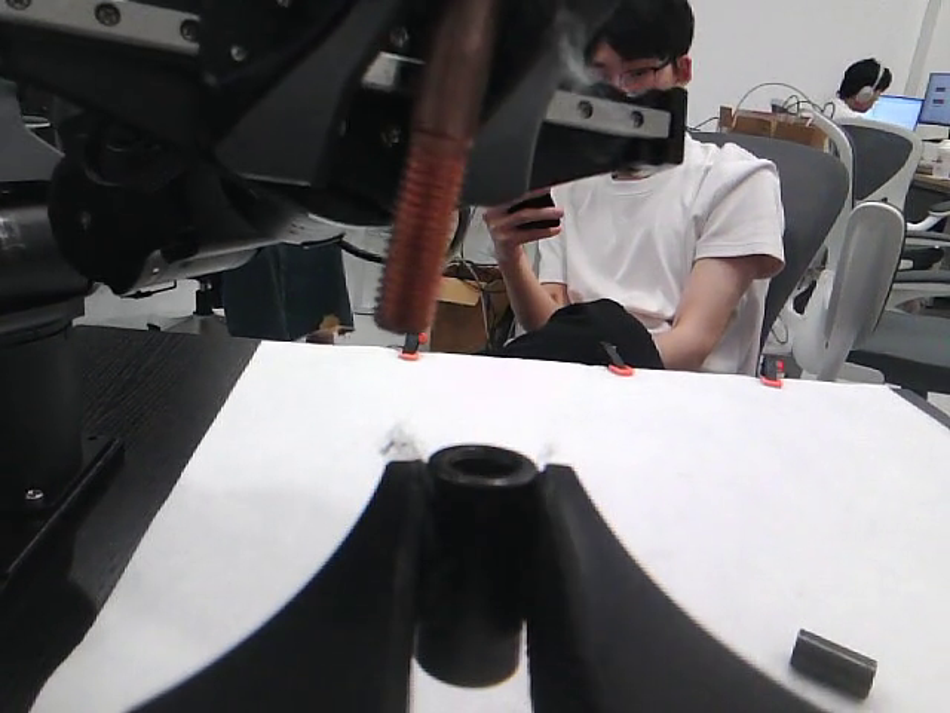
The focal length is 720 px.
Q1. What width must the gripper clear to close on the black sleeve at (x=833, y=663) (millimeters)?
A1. 20 millimeters.

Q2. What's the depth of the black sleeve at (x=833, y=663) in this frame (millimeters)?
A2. 323 millimeters.

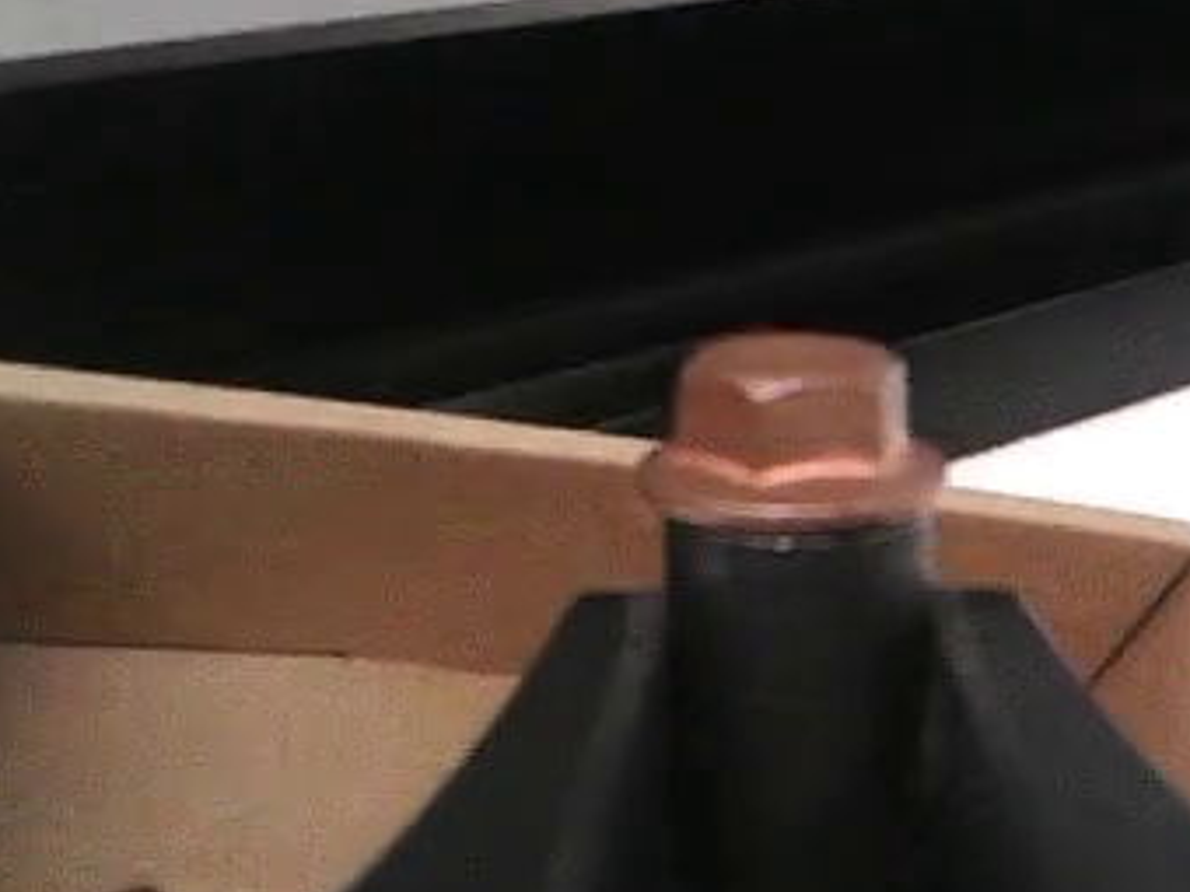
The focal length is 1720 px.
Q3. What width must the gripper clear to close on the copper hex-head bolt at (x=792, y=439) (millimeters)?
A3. 15 millimeters.

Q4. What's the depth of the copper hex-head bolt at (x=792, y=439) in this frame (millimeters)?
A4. 105 millimeters.

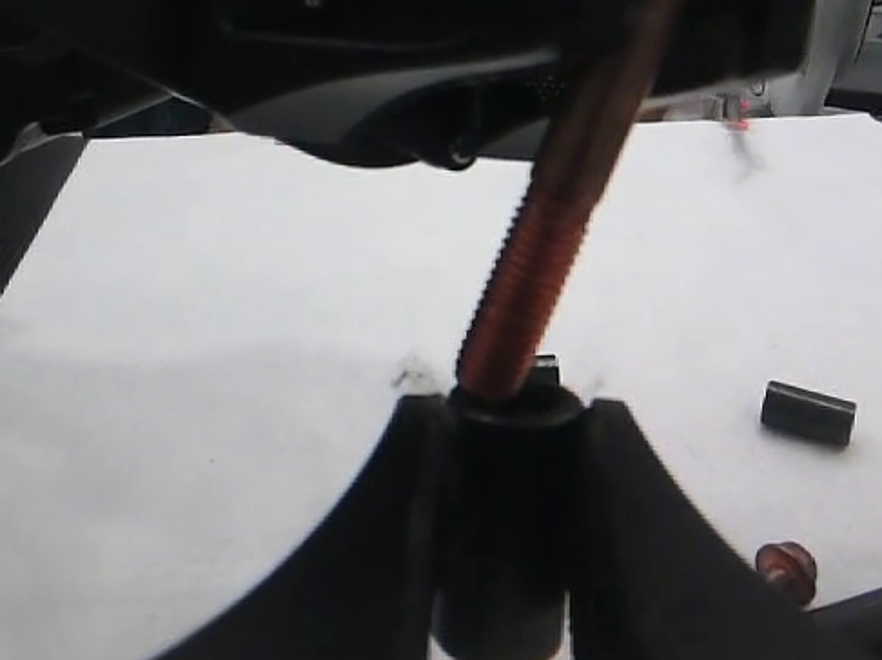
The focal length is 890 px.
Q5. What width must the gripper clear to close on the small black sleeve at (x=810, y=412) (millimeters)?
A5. 19 millimeters.

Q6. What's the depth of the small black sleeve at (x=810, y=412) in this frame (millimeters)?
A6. 342 millimeters.

